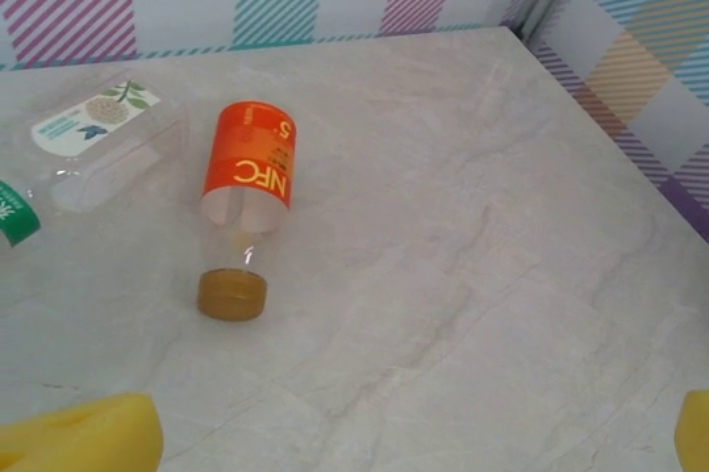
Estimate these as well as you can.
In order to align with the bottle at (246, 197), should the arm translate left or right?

left

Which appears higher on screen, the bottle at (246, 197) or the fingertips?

the bottle at (246, 197)

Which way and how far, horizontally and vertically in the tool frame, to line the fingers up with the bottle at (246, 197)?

11.0 centimeters to the left, 6.0 centimeters down

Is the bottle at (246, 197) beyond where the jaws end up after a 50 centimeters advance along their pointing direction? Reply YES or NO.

NO

